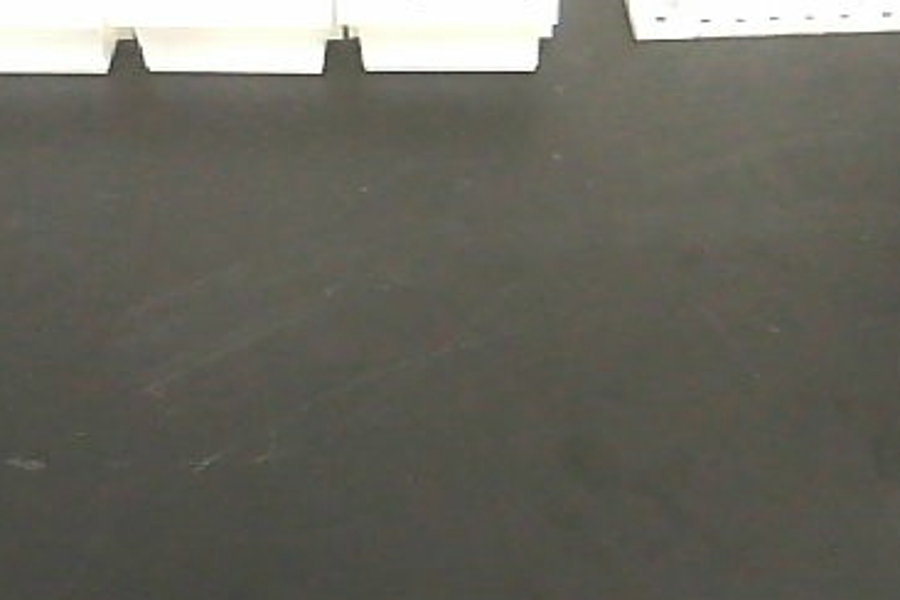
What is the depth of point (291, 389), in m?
0.701
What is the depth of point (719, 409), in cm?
68.8
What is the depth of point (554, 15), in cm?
85.3
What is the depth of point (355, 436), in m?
0.675
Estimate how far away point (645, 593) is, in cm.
61.2
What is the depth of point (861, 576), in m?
0.619
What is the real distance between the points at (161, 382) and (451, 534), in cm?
20.1
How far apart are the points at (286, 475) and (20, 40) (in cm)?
44.2
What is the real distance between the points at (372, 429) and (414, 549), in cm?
8.5
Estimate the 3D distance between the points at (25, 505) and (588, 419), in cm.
31.2
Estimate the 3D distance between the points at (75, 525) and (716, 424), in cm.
35.4
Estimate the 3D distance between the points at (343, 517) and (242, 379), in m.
0.118
